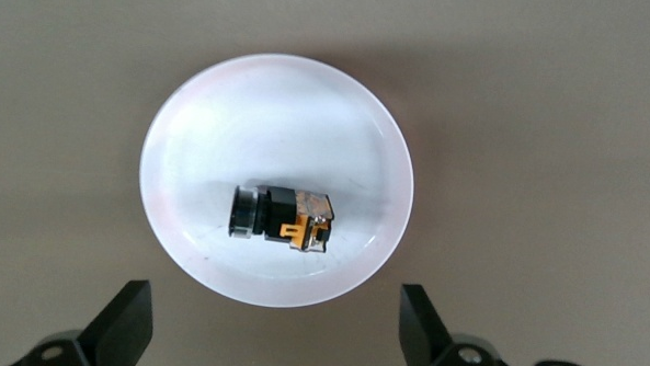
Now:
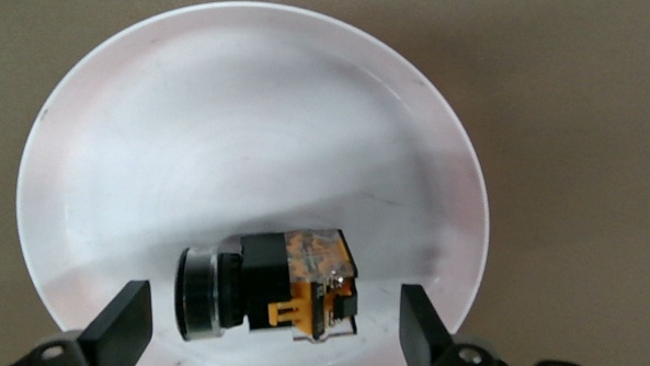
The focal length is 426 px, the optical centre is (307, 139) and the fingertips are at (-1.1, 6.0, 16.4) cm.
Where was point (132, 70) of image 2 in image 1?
[230, 77]
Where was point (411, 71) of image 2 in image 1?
[382, 110]
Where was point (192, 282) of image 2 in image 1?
[242, 204]
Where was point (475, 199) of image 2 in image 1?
[405, 193]
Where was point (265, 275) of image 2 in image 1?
[283, 208]
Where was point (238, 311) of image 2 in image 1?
[264, 225]
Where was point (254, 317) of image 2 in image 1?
[272, 230]
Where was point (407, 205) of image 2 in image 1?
[367, 188]
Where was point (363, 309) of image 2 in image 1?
[331, 239]
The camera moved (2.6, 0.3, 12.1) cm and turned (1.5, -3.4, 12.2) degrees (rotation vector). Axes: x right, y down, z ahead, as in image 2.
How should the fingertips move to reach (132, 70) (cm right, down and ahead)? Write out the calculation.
Same point in image 1: (230, 77)
Lens distortion: small
With the camera's turn undone = (230, 77) rotated by (-1.5, 3.4, -12.2) degrees = (246, 104)
Parallax in x = 246 − 132 = 114 px
Pixels from centre = 246 − 307 = -61 px
Depth = (focal length × move right − pixels from centre × move ahead) / parallax = (426 × 2.6 − (-61) × 12.1) / 114 = (1107.6 − (-738.1)) / 114 = 1845.7 / 114 = 16.2 cm
Right of the camera = (x − centre x) × depth / focal length = (132 − 307) × 16.2 / 426 = -6.7 cm
Down from the camera = (y − centre y) × depth / focal length = (70 − 139) × 16.2 / 426 = -2.6 cm
From the fingertips = (right, down, depth) − fingertips = (-6.7, -2.6, 16.2) − (-1.1, 6.0, 16.4) = (-5.6, -8.6, -0.2) cm
Would the fingertips close on that exact spot? no
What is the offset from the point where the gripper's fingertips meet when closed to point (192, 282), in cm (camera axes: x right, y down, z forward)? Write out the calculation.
Same point in image 1: (242, 204)
Lens distortion: small
With the camera's turn undone = (242, 204) rotated by (-1.5, 3.4, -12.2) degrees = (284, 225)
Parallax in x = 284 − 192 = 92 px
Pixels from centre = 284 − 307 = -23 px
Depth = (focal length × move right − pixels from centre × move ahead) / parallax = (426 × 2.6 − (-23) × 12.1) / 92 = (1107.6 − (-278.3)) / 92 = 1385.9 / 92 = 15.1 cm
Right of the camera = (x − centre x) × depth / focal length = (192 − 307) × 15.1 / 426 = -4.1 cm
Down from the camera = (y − centre y) × depth / focal length = (282 − 139) × 15.1 / 426 = 5.1 cm
From the fingertips = (right, down, depth) − fingertips = (-4.1, 5.1, 15.1) − (-1.1, 6.0, 16.4) = (-3.0, -0.9, -1.3) cm
Would the fingertips close on that exact spot? maybe
